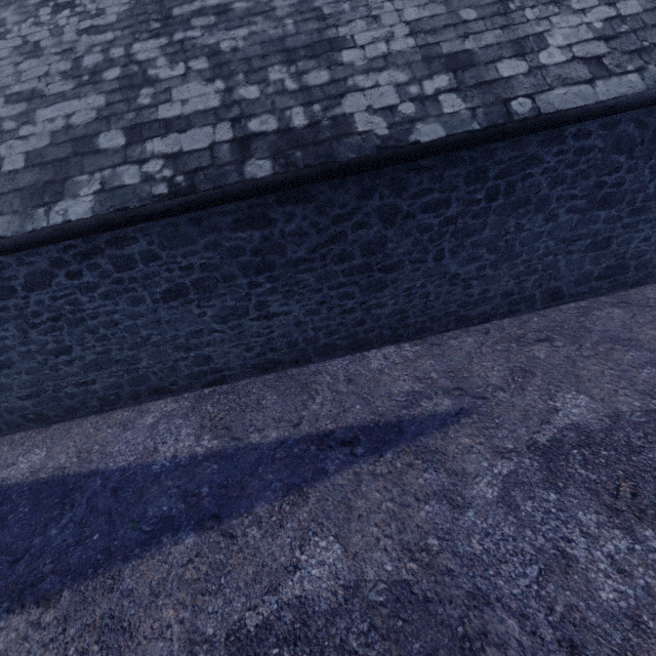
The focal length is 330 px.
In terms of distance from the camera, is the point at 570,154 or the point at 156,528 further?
the point at 570,154

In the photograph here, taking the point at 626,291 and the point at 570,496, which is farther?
the point at 626,291

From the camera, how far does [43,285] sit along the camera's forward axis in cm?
427

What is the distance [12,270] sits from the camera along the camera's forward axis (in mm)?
4125

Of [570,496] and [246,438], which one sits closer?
[570,496]

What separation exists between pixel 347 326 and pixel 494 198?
8.88 ft

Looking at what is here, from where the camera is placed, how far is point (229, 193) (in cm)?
381

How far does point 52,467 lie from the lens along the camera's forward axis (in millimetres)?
4625

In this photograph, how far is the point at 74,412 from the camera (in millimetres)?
5379

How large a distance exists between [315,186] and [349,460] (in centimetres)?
335

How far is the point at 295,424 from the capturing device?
4434mm

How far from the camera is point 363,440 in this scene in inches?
158

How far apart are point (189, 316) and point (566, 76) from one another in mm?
5735

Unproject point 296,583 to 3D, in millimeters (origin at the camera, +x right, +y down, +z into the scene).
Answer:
(-276, 2258, 2896)

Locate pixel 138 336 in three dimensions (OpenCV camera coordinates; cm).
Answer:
(-278, 13, 482)

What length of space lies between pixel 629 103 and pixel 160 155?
563cm

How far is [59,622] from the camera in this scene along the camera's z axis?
3.00 metres

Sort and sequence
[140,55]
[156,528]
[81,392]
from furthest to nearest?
[81,392]
[140,55]
[156,528]

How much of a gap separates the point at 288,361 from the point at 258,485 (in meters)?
2.06

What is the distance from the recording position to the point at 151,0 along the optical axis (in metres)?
4.77

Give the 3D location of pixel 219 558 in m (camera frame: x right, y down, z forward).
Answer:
(-1.05, 2.24, 3.20)

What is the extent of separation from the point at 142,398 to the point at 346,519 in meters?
3.95

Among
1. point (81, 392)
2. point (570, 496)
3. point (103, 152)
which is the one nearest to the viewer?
point (570, 496)
